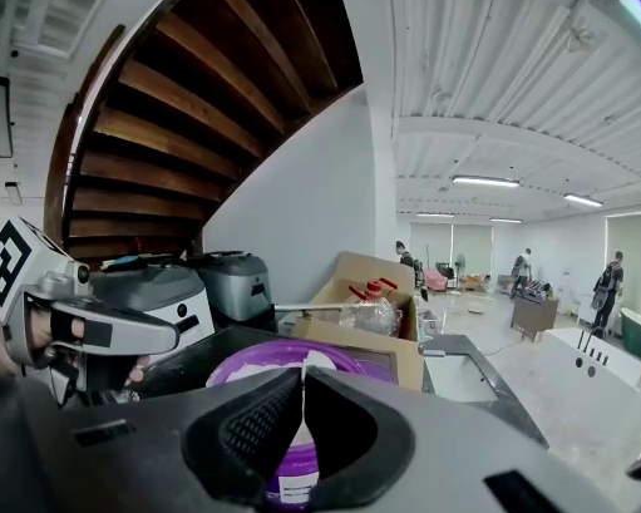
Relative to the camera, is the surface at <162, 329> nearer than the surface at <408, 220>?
yes

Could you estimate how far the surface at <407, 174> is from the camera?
Somewhere near 346 cm.

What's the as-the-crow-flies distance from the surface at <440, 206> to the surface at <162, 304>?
They're about 528 cm apart.

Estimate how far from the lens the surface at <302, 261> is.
Estimated at 155 cm.

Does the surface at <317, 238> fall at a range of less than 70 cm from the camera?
no

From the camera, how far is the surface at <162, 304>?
It's 51 cm away.

